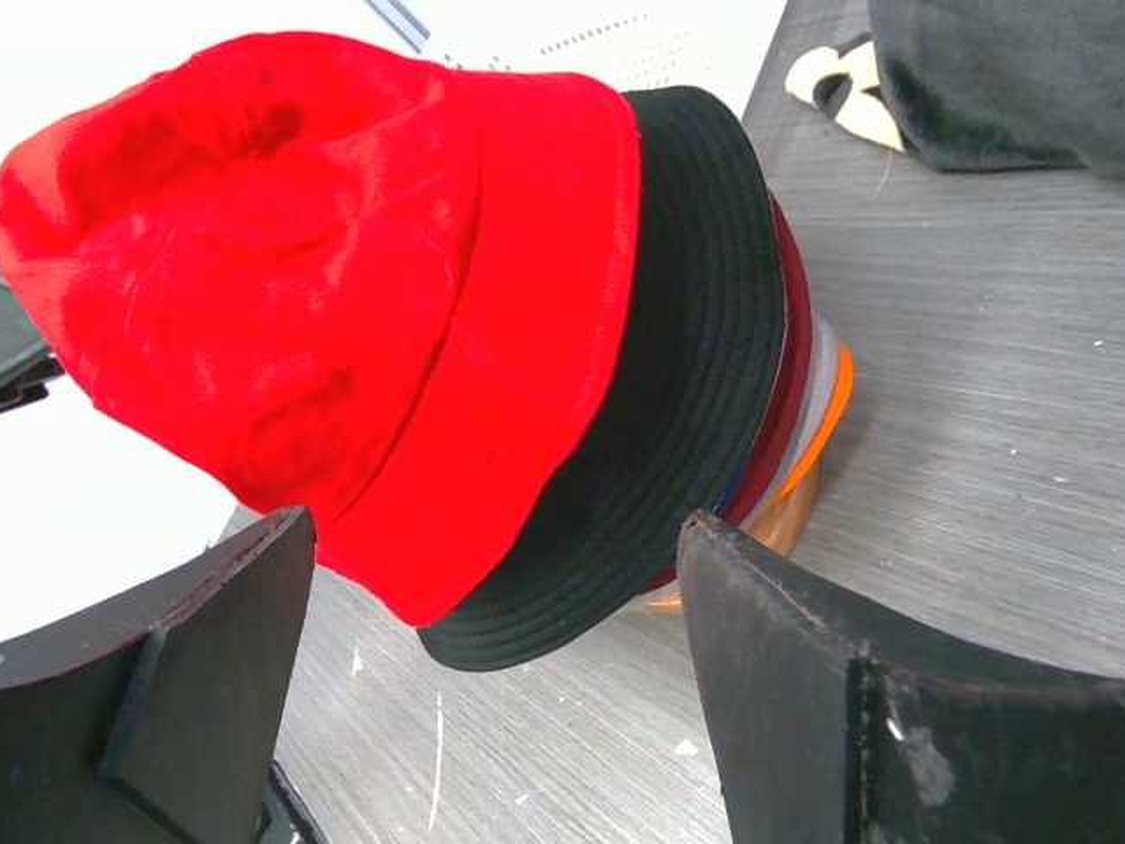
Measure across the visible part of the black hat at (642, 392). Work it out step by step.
Actual size ≈ 22.1 cm
Endpoints: (542, 654), (742, 132)
Size in pixels = √((742 − 542)² + (654 − 132)²) = 559 px
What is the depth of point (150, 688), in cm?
8.1
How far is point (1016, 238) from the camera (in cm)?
36.7
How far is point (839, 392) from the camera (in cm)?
30.6
